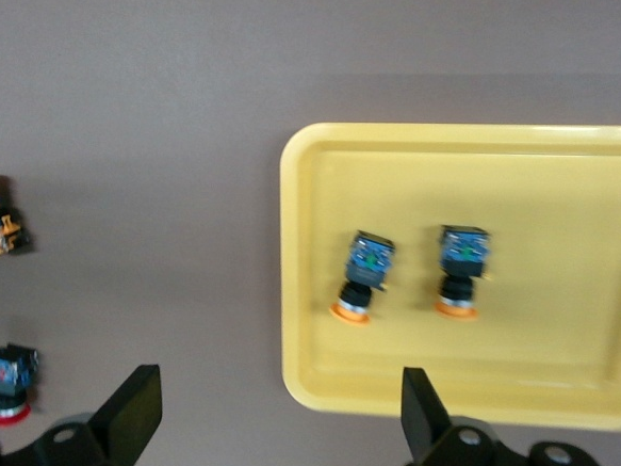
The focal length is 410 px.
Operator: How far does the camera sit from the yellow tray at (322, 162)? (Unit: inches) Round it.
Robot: 14
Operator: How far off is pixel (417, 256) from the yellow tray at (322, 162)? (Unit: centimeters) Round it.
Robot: 12
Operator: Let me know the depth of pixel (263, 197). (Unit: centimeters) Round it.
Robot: 38
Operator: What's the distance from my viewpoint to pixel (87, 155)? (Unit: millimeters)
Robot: 386
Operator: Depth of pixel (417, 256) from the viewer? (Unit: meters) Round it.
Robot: 0.38
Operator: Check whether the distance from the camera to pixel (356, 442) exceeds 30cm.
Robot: Yes
